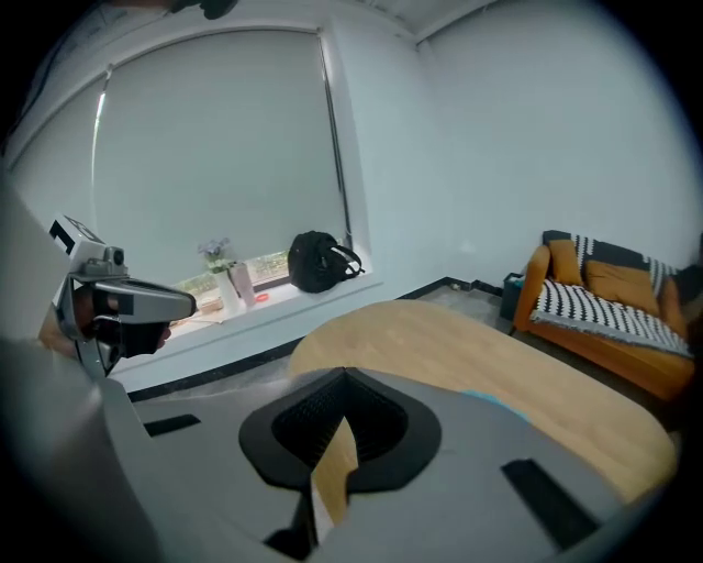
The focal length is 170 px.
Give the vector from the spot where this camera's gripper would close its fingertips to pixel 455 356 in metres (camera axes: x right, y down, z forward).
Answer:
(0.244, 0.100, 0.211)

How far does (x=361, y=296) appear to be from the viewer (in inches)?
45.09

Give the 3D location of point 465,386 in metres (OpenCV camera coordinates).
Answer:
(0.219, 0.185, 0.248)

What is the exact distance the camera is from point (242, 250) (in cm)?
91.5

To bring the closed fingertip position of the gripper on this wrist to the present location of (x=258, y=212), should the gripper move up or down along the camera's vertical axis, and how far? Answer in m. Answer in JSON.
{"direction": "up", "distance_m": 0.511}

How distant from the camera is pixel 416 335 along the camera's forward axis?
40.4cm

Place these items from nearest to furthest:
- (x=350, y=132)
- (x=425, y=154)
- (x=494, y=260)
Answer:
(x=350, y=132) → (x=425, y=154) → (x=494, y=260)

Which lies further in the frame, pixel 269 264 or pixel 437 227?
pixel 437 227

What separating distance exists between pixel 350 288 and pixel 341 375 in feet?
3.208

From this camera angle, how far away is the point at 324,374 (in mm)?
99

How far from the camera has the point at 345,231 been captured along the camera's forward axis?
1218 millimetres

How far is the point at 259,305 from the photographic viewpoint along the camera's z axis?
87.2 cm

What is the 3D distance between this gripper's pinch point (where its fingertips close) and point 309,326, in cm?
96.4

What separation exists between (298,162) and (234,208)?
0.494 metres

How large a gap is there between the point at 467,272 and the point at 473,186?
2.604 feet

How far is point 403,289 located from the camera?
4.364 ft

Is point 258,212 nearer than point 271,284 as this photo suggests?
Yes

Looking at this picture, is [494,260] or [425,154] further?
[494,260]

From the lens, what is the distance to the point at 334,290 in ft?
3.346

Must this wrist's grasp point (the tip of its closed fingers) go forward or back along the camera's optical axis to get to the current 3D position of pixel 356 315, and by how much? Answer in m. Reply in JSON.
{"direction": "forward", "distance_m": 0.428}

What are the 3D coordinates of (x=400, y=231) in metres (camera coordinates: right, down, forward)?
(0.370, -0.403, 1.127)

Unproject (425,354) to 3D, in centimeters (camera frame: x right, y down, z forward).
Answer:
(17.5, 15.1, 34.3)

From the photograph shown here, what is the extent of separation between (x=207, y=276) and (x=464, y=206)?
6.811ft

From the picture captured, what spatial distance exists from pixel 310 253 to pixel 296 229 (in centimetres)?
33.7

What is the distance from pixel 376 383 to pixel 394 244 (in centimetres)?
115.4

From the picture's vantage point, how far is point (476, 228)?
3.997 ft

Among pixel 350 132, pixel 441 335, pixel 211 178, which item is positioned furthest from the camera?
pixel 350 132
